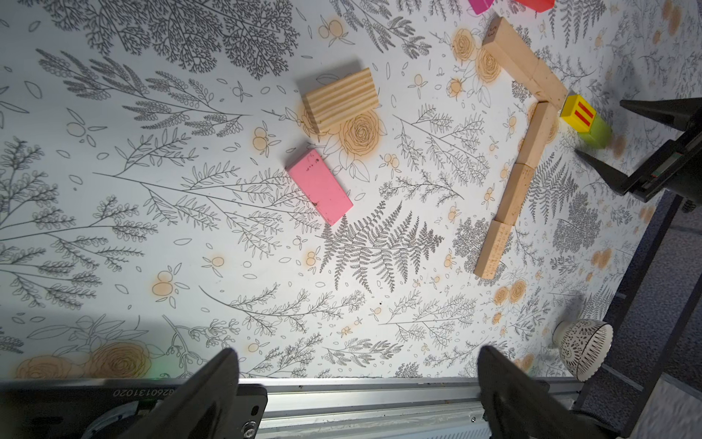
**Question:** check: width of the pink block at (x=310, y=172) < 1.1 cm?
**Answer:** Nope.

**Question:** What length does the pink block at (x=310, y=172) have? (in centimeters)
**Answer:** 5.9 cm.

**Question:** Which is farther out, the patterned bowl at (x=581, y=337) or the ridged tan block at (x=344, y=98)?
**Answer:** The patterned bowl.

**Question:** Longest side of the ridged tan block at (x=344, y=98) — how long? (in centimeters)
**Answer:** 6.1 cm.

